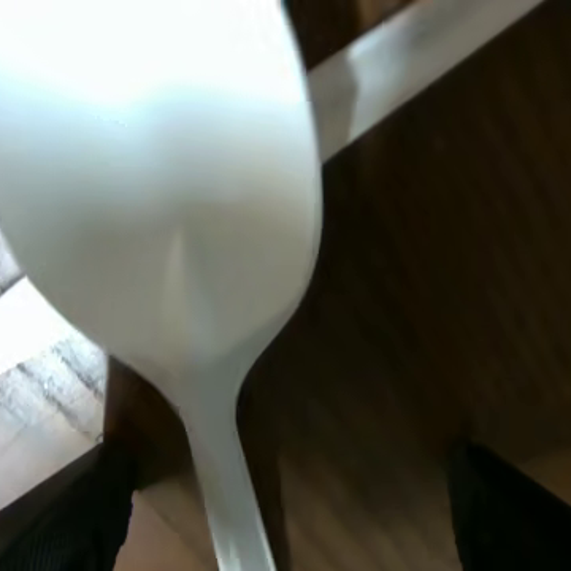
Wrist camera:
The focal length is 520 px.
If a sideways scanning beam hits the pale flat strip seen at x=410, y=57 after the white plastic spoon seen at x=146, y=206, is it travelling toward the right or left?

right

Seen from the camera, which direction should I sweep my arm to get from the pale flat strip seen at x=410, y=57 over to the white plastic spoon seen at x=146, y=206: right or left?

left

